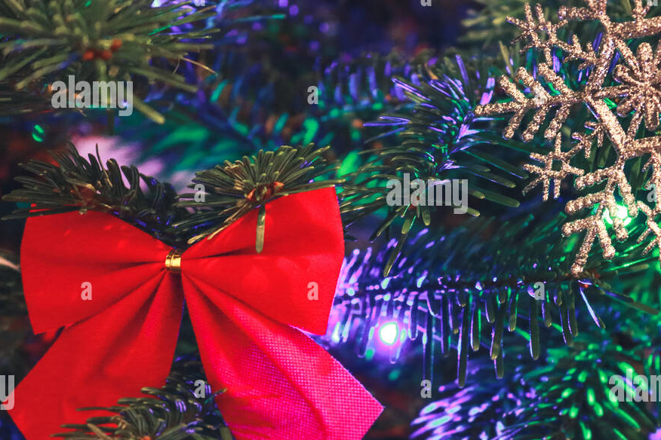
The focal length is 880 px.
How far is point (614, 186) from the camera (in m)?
0.21
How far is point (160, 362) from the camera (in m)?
0.22
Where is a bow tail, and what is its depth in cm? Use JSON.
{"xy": [99, 376], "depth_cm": 22.4}
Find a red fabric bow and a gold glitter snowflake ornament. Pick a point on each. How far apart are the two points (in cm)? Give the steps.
Red fabric bow: at (223, 321), depth ~ 22.3 cm
Gold glitter snowflake ornament: at (658, 96), depth ~ 20.8 cm
Gap across the image ~ 11.9 cm
Depth gap = 22.3 - 20.8 = 1.5 cm
Straight-line distance = sqrt(gap across the image**2 + depth gap**2) = sqrt(11.9**2 + 1.5**2) = 12.0 cm
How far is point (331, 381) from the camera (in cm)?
21.9
